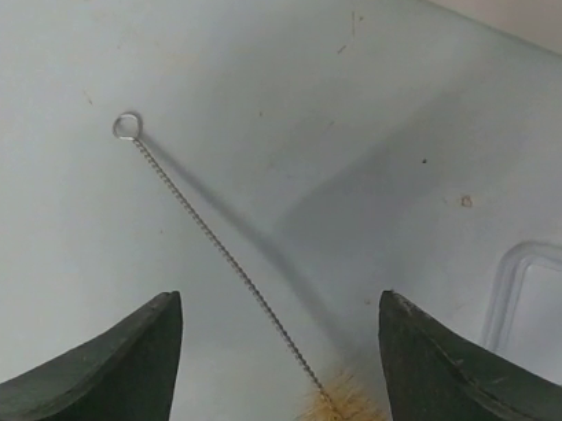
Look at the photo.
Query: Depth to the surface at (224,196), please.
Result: Estimated at 18.3 cm.
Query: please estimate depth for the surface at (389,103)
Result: The surface at (389,103) sits about 18.2 cm away.
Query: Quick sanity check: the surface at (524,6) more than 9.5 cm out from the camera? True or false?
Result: true
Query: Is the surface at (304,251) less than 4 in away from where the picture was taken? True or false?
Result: false
